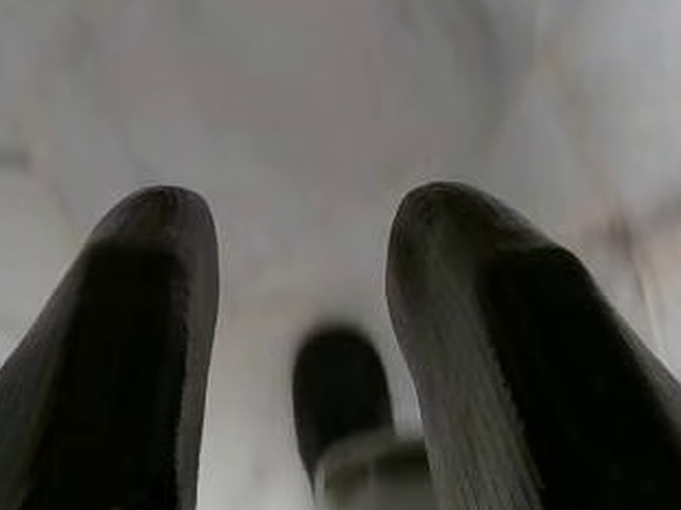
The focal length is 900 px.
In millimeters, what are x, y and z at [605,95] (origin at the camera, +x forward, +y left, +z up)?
(694, -201, 123)

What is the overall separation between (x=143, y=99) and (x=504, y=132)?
0.915 feet

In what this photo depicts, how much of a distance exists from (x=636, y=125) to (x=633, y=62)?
4.9cm

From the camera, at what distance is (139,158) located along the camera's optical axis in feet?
2.21

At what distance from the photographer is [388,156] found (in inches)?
26.99

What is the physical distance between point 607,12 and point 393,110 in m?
0.18

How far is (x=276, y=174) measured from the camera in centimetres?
68.0

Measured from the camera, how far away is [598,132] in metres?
0.69

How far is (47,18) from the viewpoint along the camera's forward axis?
0.67m

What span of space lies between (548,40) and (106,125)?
0.35 m

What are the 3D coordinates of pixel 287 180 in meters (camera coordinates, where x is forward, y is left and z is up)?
(0.681, 0.041, 0.058)

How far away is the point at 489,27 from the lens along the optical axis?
2.254 ft

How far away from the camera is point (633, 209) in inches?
27.50

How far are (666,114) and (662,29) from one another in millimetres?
66

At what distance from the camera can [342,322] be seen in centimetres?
68.8

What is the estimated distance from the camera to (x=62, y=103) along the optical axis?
0.67m

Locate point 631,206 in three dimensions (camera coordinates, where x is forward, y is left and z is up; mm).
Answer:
(698, -218, 38)
